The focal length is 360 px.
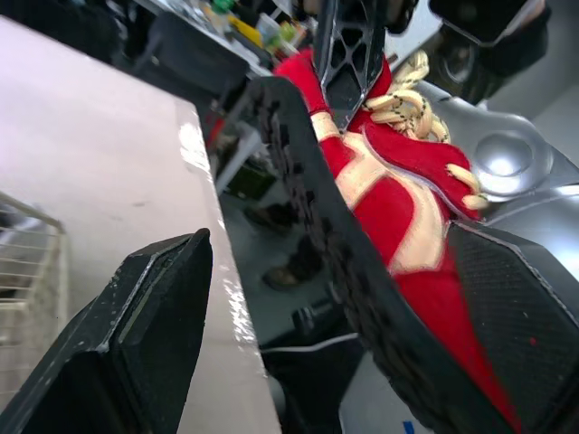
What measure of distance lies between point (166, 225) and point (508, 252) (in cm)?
37.2

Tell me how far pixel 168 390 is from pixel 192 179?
1.460 feet

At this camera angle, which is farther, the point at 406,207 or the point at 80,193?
the point at 80,193

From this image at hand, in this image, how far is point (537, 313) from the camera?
65mm

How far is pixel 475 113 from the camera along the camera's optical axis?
28.9 cm

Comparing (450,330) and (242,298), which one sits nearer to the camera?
(450,330)

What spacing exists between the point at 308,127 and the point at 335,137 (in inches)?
0.75

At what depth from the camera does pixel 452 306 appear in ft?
0.305

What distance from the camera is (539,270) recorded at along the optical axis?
0.220 ft

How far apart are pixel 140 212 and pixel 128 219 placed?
2.1cm

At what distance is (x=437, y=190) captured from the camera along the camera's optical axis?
0.123m

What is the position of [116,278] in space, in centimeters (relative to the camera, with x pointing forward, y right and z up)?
(6.8, -3.4, -1.2)

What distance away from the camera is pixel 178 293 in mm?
73

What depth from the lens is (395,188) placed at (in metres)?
0.116

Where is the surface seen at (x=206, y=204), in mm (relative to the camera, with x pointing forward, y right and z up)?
(470, -115, 14)

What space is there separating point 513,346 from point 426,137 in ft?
0.330

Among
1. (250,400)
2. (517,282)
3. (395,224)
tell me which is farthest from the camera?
(250,400)

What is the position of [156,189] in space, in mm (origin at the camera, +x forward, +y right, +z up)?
(430, -166, 32)

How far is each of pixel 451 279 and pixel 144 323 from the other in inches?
3.04

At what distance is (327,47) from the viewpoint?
139 millimetres

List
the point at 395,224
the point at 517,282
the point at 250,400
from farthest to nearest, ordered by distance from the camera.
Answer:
the point at 250,400 > the point at 395,224 > the point at 517,282

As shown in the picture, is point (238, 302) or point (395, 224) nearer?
point (395, 224)

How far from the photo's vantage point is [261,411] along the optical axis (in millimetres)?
306
